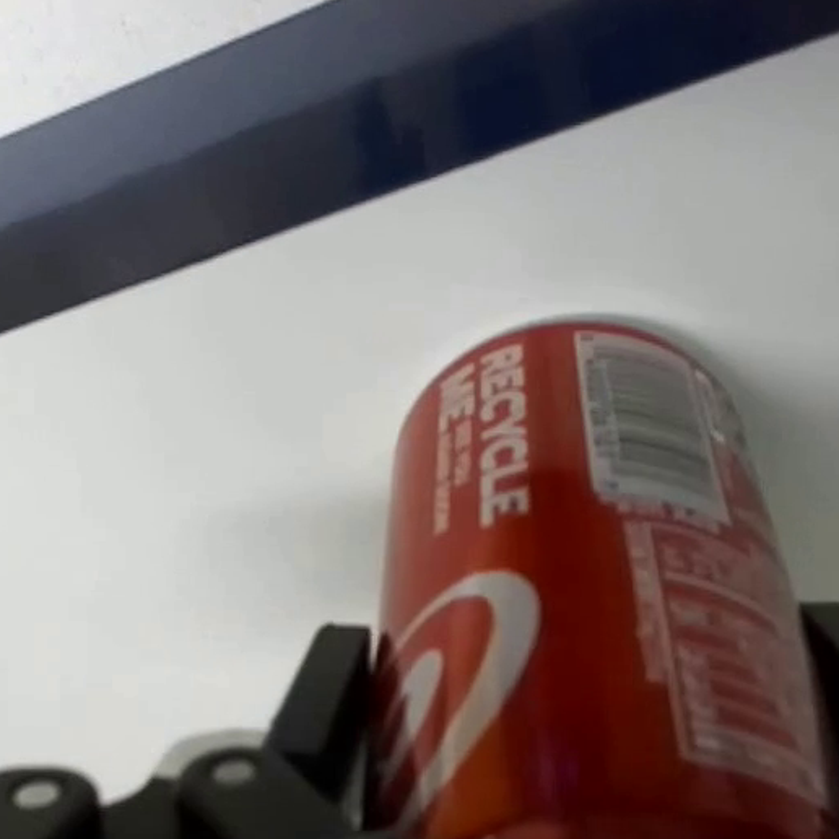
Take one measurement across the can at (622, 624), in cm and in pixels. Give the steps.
True size ≈ 5.2 cm
Edge pixels: (379, 630), (800, 621)
Size in the image = √((800 - 379)² + (630 - 621)²) = 421 px
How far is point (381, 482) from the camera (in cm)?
20.1
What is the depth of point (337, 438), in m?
0.194
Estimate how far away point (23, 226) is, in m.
0.191
